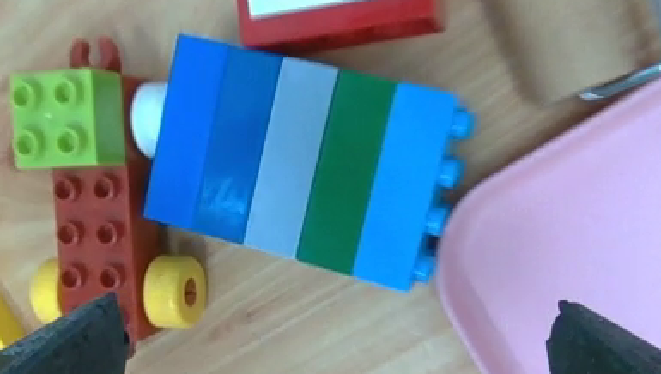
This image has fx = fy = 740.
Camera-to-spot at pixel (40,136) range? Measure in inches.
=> 9.8 in from the camera.
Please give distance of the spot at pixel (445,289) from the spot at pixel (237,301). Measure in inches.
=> Close to 3.2 in.
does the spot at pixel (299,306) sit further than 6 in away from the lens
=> yep
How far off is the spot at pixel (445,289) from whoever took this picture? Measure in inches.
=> Around 10.0 in.
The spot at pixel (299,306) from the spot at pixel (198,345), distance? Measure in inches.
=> I'd say 1.8 in.
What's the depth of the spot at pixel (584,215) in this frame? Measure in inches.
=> The spot at pixel (584,215) sits about 9.6 in away.
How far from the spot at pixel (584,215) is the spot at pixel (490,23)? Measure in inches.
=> My estimate is 2.8 in.
